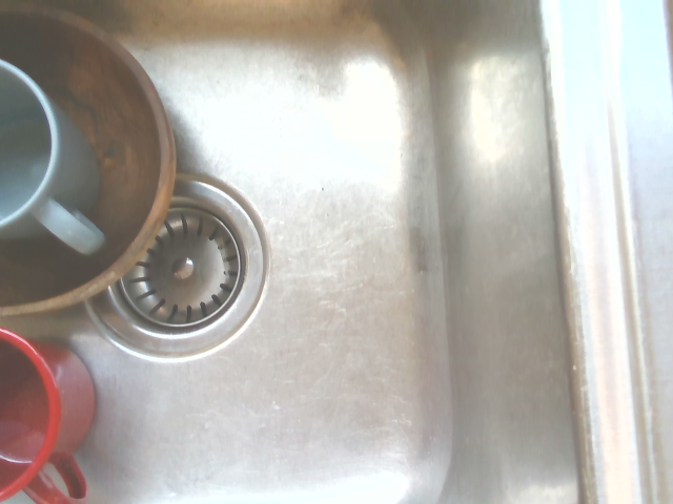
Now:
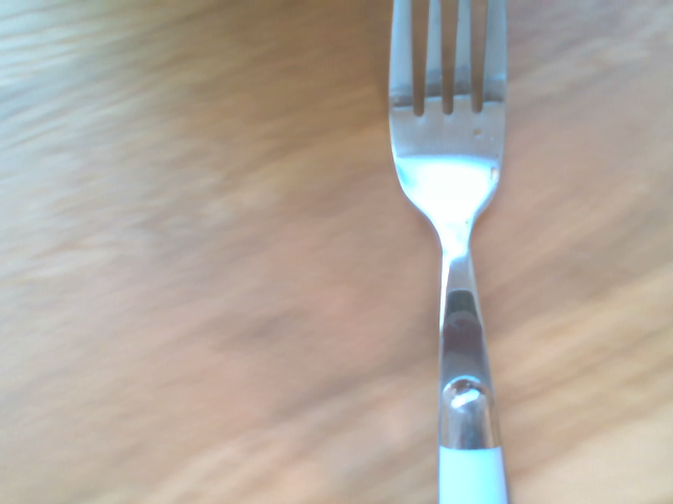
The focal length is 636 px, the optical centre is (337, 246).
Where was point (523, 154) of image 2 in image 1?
out of view
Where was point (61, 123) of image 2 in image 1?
out of view
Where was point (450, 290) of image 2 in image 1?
out of view
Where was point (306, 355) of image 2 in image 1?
out of view
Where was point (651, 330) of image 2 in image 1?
out of view
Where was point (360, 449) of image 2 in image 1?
out of view
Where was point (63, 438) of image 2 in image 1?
out of view
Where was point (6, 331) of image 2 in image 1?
out of view
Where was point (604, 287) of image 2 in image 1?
out of view
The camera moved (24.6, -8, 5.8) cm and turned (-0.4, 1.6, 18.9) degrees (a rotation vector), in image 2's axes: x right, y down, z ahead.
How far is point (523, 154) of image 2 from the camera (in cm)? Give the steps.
Match in image 1: out of view, so can't triangulate
Depth by eye ≈ 16.9 cm
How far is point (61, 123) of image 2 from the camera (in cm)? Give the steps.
Match in image 1: out of view, so can't triangulate
Depth by eye ≈ 16.9 cm
